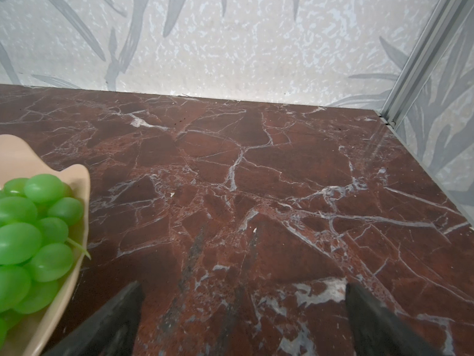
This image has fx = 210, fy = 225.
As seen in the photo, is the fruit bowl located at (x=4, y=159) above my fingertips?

Yes.

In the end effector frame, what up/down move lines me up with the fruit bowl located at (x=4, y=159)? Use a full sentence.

In the wrist camera image, the vertical offset of the fruit bowl from the gripper's pointing line is 1.8 cm up.

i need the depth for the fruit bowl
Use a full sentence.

From the lens, the fruit bowl is about 18.1 cm away.

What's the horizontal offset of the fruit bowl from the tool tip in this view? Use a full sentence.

The side offset from the fingertips to the fruit bowl works out to 20.7 cm to the left.

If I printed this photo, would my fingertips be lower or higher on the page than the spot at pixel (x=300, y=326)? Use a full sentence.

In the photo, the fingertips appear higher than the spot at pixel (x=300, y=326).

